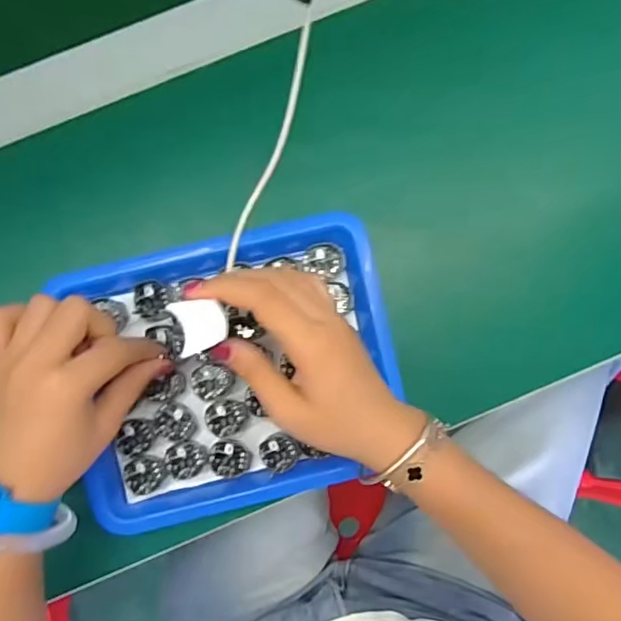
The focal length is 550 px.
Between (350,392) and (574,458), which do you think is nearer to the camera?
(350,392)

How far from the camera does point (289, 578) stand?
459 millimetres

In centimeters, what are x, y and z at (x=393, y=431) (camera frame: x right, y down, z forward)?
(4.6, 6.9, 29.9)

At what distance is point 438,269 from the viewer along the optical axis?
0.477 meters

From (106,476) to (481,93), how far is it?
390mm

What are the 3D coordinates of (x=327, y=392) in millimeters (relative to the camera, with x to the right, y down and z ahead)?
(8, 45, 280)

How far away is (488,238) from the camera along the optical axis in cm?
47.0

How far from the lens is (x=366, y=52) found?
43.9 centimetres

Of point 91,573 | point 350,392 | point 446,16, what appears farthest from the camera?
point 446,16

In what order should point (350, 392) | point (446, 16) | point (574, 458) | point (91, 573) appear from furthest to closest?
point (574, 458), point (446, 16), point (91, 573), point (350, 392)

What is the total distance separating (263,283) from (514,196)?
269 mm

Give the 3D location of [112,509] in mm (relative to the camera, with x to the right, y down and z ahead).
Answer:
(-132, 134, 345)

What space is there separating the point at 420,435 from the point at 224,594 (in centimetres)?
25.6

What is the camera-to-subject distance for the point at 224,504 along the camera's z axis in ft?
1.181

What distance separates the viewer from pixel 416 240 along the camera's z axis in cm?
47.5

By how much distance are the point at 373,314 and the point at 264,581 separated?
0.842ft

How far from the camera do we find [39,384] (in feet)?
0.905

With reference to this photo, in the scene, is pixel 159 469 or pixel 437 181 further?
pixel 437 181

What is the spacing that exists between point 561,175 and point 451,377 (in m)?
0.175

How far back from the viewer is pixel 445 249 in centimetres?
47.6

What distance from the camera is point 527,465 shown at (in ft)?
1.586

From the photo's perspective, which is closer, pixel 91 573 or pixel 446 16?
pixel 91 573

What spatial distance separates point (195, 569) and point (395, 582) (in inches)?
7.17
